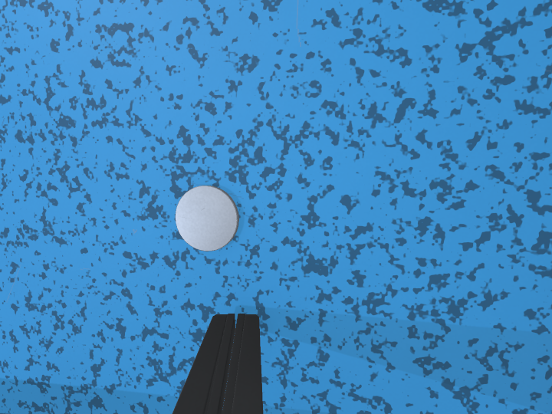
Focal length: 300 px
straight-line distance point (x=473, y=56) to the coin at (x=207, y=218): 0.086 m
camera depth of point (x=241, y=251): 0.097 m
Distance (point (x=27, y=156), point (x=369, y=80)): 0.119 m
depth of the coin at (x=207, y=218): 0.096 m
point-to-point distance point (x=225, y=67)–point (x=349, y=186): 0.052 m
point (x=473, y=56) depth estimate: 0.079 m
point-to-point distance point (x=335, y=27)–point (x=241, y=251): 0.071 m
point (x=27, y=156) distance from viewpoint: 0.109 m
